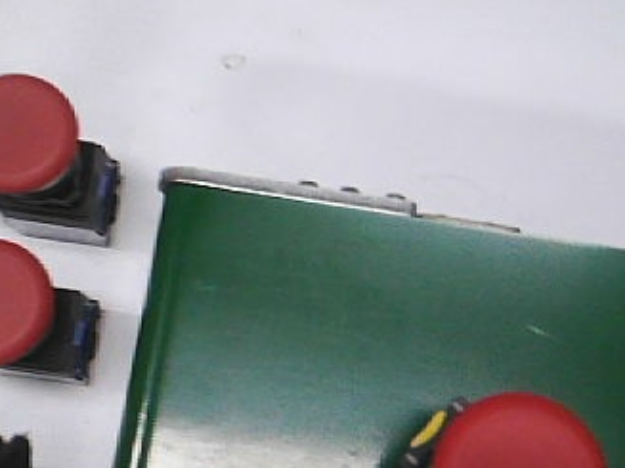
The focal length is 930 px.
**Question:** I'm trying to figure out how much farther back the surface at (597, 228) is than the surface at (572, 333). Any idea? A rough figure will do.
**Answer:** 3 in.

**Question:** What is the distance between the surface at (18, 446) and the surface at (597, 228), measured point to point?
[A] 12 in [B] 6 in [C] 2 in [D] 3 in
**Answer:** A

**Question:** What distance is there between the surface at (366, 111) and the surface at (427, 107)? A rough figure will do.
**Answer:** 1 in.

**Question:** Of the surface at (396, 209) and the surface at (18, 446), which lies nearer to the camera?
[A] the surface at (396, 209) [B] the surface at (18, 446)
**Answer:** B

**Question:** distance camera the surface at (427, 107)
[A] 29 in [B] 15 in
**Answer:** B

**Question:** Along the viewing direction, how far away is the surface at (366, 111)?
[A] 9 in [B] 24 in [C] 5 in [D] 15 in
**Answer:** D

